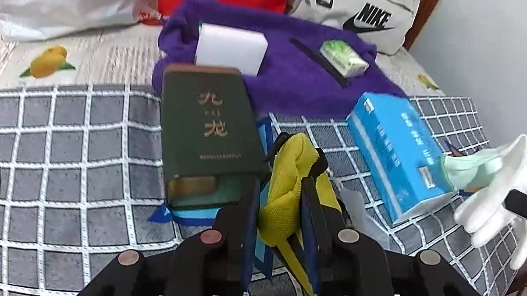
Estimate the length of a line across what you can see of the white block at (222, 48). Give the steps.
Real span: about 8.3 cm
Edges: (197, 44), (264, 55)
Span in the image = sqrt((264 - 197)^2 + (55 - 44)^2) = 68 px
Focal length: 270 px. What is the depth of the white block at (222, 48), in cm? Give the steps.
Depth = focal length * real span / span in the image = 270 * 8.3 / 68 = 33.0 cm
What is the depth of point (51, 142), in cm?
19.2
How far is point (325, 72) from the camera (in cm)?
42.9
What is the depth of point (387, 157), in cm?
28.5
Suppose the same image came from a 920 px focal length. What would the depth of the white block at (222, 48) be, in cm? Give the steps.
Depth = focal length * real span / span in the image = 920 * 8.3 / 68 = 112.3 cm
